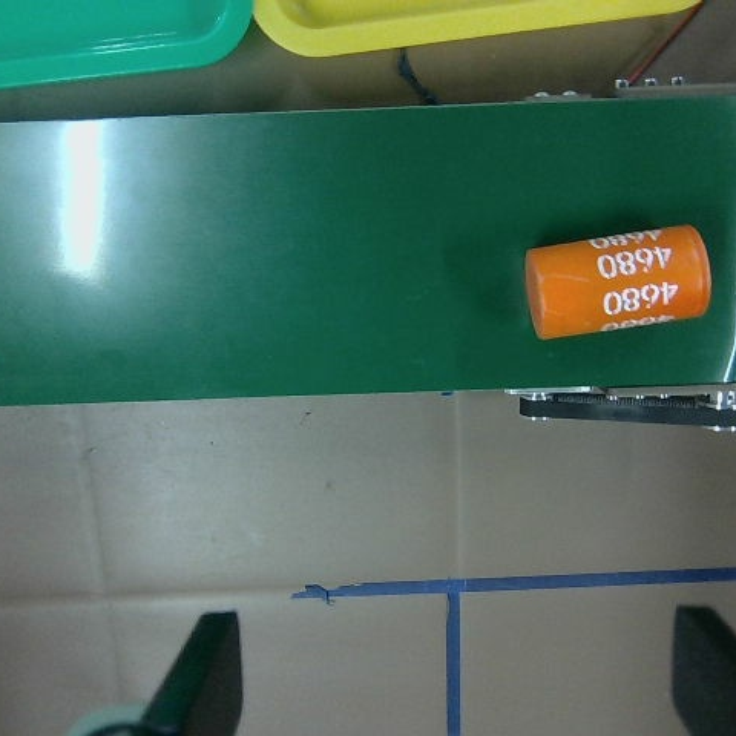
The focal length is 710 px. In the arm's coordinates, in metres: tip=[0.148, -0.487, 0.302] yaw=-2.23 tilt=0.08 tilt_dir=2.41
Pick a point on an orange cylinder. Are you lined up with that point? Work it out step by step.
Orange cylinder: at (647, 276)
Where the gripper would land: (422, 379)
Gap right in the picture ≈ 0.111 m
Gap up in the picture ≈ 0.069 m
Picture right, in the arm's axes = (cos(yaw), sin(yaw)) = (cos(-2.23), sin(-2.23)) = (-0.612, -0.790)
Picture up, in the arm's axes = (-sin(yaw), cos(yaw)) = (0.790, -0.612)
Move = gap right × picture right + gap up × picture up = 0.111 × (-0.612, -0.790) + 0.069 × (0.790, -0.612) = (-0.013, -0.130) m
Goal = tip + move = (0.148, -0.487) + (-0.013, -0.130) = (0.135, -0.617) m
Length of the move = √((-0.013)² + (-0.130)²) = 0.131 m
Lined up (within 0.02 m)? 0.131 ≥ 0.02, so no
